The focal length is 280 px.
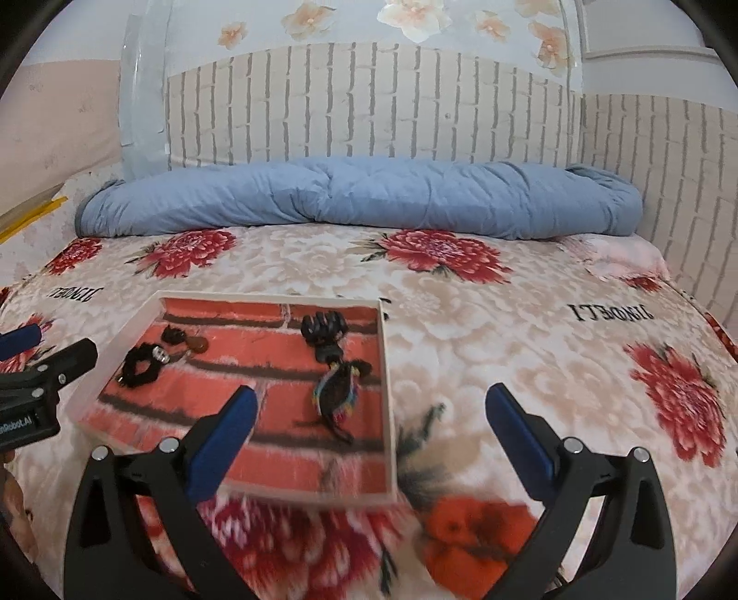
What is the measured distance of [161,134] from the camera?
0.82 metres

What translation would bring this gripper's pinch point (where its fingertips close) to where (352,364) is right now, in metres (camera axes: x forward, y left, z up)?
(0.132, 0.017, -0.021)

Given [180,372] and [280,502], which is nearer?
[280,502]

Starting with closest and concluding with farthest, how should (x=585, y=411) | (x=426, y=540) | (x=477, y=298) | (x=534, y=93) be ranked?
(x=426, y=540) → (x=585, y=411) → (x=477, y=298) → (x=534, y=93)

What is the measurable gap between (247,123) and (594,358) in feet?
4.08

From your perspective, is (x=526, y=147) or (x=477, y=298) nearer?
(x=477, y=298)

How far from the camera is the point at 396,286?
16.86 inches

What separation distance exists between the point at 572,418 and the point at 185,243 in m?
0.78

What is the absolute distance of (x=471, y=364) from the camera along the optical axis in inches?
11.56

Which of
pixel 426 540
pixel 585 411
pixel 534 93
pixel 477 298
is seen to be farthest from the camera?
pixel 534 93

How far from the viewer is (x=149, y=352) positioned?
0.827 feet

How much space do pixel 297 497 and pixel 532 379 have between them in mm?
260

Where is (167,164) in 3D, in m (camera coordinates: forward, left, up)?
(0.904, 0.890, 0.607)

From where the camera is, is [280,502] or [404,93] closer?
[280,502]

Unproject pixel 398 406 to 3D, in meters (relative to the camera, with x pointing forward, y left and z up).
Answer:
(0.255, -0.027, -0.098)

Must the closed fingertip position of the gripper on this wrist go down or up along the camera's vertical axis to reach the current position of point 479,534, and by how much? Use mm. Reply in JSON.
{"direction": "down", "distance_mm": 111}

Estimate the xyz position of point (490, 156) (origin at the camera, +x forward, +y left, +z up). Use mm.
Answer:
(956, -480, 585)

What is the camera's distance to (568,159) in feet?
3.02

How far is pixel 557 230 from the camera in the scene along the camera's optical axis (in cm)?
63.0

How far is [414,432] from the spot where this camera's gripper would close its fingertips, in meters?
0.13

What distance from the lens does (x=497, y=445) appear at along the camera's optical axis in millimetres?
209

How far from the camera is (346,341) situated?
12.70 inches

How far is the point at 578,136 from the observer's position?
852 millimetres

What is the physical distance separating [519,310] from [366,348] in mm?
241

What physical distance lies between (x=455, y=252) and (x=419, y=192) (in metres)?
0.19

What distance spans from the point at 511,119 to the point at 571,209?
556 mm

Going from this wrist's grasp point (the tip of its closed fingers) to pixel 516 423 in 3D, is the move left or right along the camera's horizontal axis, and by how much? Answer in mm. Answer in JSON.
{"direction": "right", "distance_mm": 49}
